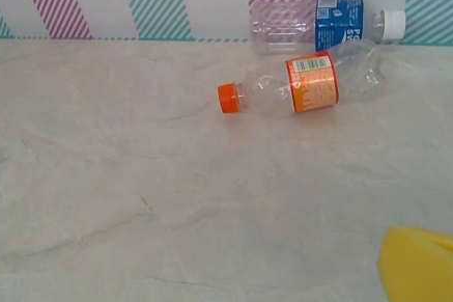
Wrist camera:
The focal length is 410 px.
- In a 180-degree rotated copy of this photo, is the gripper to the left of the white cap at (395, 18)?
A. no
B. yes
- A
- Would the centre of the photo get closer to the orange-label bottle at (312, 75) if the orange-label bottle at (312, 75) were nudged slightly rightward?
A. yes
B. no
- B
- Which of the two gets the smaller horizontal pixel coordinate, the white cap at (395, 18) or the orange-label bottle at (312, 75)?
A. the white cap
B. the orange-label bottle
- B
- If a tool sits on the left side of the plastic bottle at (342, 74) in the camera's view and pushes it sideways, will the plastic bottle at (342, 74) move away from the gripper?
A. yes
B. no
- A
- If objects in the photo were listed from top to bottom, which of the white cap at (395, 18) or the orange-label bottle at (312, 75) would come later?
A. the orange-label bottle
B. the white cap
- A
